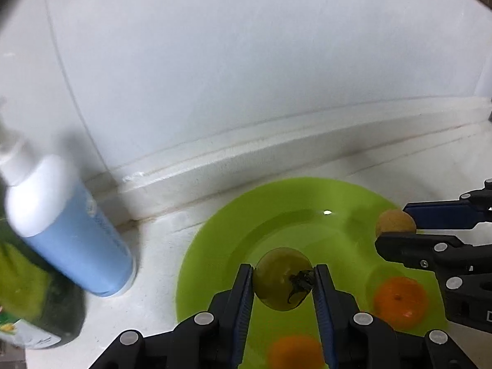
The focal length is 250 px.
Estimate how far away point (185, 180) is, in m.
0.230
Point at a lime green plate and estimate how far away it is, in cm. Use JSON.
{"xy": [220, 224], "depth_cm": 21.3}
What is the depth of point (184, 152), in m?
0.221
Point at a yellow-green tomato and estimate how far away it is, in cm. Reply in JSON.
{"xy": [278, 278], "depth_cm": 11.0}
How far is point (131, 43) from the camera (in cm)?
12.8
